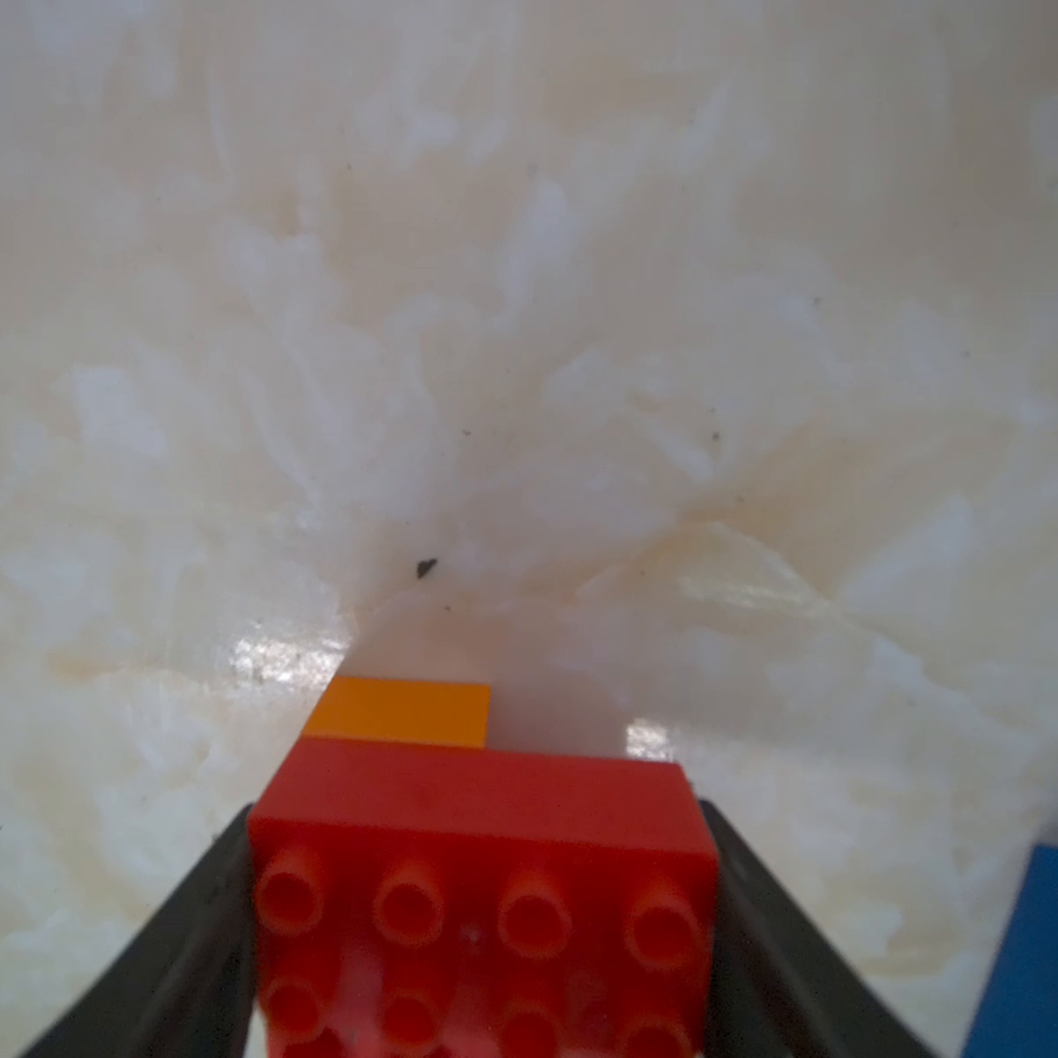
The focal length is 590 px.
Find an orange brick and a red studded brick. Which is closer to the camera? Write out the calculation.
Orange brick: pixel (398, 711), depth ≈ 10.9 cm
Red studded brick: pixel (480, 878), depth ≈ 7.5 cm
Comparison: 7.5 < 10.9
Answer: red studded brick
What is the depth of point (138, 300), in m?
0.10
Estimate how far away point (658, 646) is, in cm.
11.0
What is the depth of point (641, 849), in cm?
7.4
